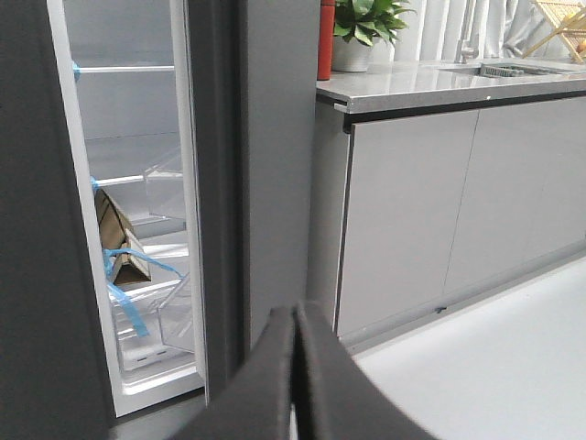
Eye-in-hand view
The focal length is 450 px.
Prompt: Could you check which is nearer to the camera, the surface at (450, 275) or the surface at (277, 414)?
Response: The surface at (277, 414) is nearer the lens.

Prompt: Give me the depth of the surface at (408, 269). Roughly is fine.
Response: About 1.4 m from the camera.

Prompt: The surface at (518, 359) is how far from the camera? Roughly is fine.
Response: Maybe 1.4 m.

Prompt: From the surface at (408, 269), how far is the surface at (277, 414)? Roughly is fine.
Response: Estimated: 1.4 m.

